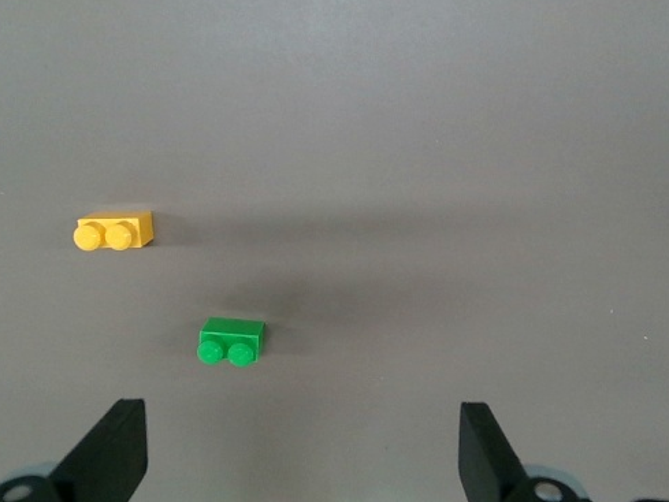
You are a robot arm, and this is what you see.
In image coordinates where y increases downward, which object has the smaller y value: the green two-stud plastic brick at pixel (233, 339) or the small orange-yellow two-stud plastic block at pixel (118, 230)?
the small orange-yellow two-stud plastic block
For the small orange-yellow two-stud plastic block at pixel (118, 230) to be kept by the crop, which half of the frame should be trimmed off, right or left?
right
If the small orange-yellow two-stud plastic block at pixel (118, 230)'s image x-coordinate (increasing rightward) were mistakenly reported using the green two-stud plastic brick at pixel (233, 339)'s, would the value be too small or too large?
too large
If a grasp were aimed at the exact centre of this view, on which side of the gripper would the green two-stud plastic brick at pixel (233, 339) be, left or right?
left
